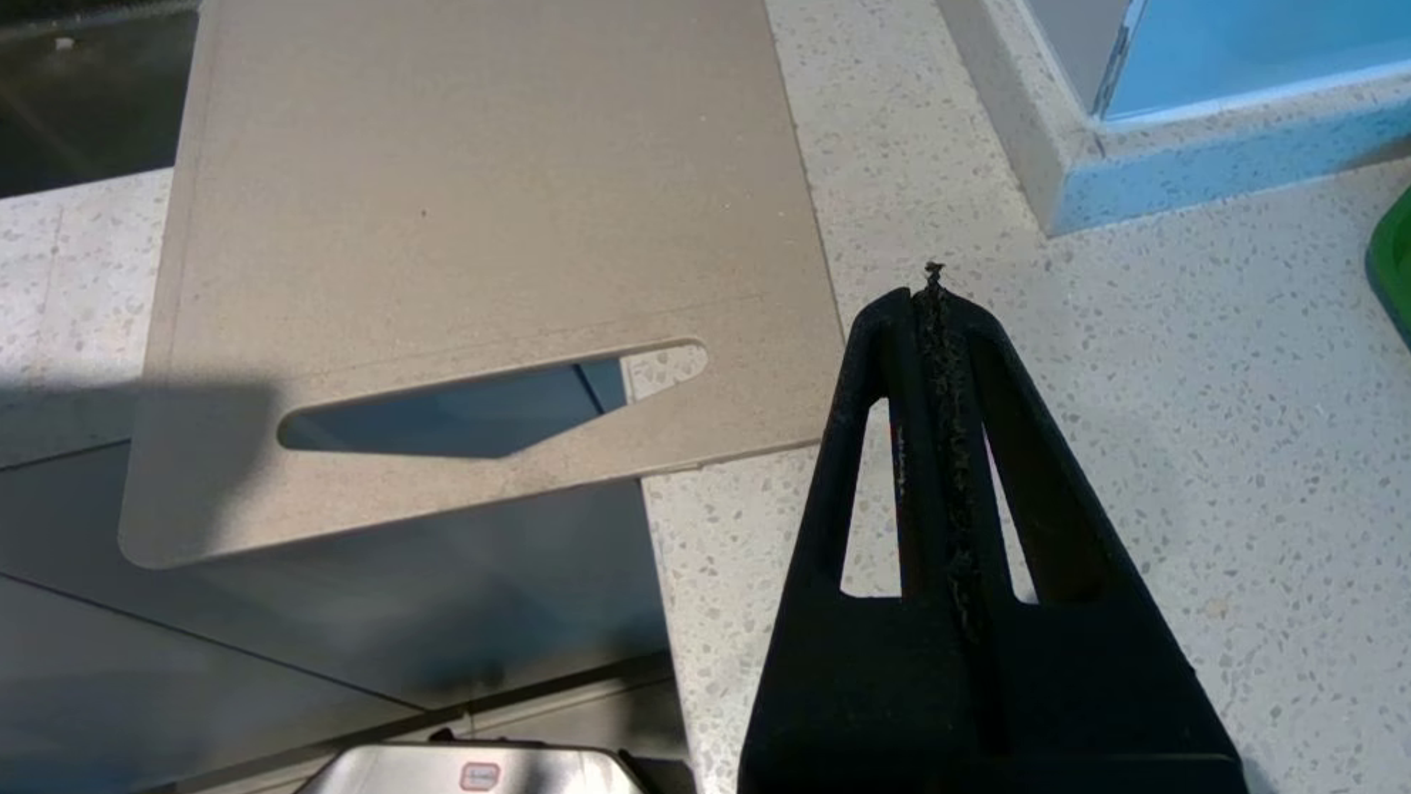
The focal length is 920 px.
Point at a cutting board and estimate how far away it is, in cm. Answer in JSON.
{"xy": [488, 194], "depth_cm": 36.8}
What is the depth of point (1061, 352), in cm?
33.9
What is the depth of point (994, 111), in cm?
38.0
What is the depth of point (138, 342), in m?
0.339
